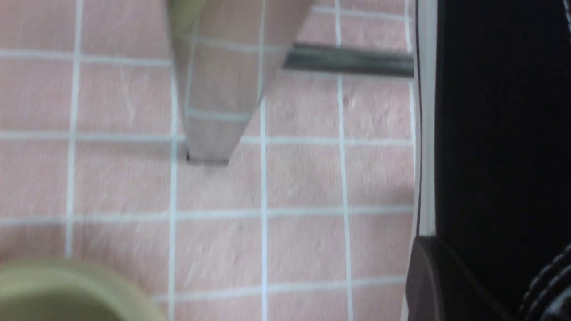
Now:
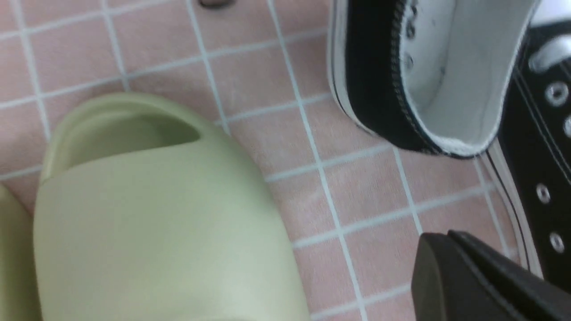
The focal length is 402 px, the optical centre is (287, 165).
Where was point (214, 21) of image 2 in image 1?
[191, 176]
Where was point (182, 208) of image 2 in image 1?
out of view
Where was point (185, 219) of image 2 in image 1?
out of view
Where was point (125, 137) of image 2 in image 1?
[44, 310]
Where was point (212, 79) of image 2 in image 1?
[170, 244]
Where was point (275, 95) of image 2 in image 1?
[236, 276]
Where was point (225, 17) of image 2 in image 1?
[205, 174]
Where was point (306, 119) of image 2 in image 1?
[264, 310]
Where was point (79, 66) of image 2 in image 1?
[13, 198]
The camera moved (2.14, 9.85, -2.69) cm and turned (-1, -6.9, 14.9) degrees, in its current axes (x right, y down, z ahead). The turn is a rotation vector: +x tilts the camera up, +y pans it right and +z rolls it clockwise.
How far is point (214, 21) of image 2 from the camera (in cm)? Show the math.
In image 1: (191, 176)
Lens distortion: small
Corrected for the turn = (191, 176) rotated by (1, 6.9, -14.9) degrees = (245, 187)
Disparity in y = 187 - 21 = 166 px
Pixels from centre = 187 - 165 = 22 px
Depth = (focal length · move down - pixels from centre · move ahead) / disparity = (402 · 9.85 - 22 · (-2.69)) / 166 = (3959.7 - (-59.18)) / 166 = 4018.88 / 166 = 24.2 cm
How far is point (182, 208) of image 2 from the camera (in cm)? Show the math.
In image 1: out of view, so can't triangulate
Depth by eye ≈ 16.0 cm
